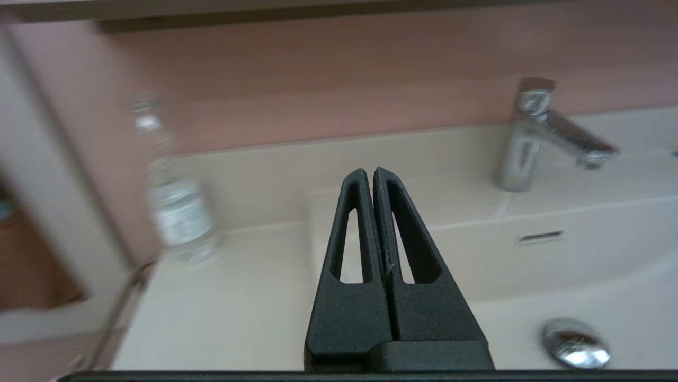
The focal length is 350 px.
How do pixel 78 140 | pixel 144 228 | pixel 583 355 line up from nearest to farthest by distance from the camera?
pixel 583 355 < pixel 78 140 < pixel 144 228

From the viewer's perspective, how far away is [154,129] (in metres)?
0.40

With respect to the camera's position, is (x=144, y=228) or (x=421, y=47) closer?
(x=421, y=47)

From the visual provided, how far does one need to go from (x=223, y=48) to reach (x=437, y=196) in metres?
0.35

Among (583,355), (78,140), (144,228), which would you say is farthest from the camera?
(144,228)

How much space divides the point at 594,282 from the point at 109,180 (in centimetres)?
71.2

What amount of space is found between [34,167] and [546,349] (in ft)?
2.34

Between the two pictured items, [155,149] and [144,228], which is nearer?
[155,149]

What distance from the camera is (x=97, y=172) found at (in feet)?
1.59

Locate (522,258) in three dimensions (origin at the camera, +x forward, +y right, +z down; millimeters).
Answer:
(467, 251, 84)

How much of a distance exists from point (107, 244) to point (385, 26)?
1.746ft

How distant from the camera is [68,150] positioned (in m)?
0.47

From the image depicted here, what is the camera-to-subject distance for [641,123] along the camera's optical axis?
1.647 feet

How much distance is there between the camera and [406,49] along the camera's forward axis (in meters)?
0.45

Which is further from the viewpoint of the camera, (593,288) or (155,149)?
(593,288)

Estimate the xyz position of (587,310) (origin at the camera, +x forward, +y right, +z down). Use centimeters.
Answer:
(45.7, 33.5, 15.3)

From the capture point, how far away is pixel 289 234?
537 mm

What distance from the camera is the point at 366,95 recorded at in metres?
0.47

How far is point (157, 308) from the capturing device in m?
0.43

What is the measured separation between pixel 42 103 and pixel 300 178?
0.34 m

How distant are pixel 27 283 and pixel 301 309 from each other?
473 mm

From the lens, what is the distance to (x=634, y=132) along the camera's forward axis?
0.51 meters

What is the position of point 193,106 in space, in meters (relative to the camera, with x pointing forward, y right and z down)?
(0.461, -0.198, -0.122)
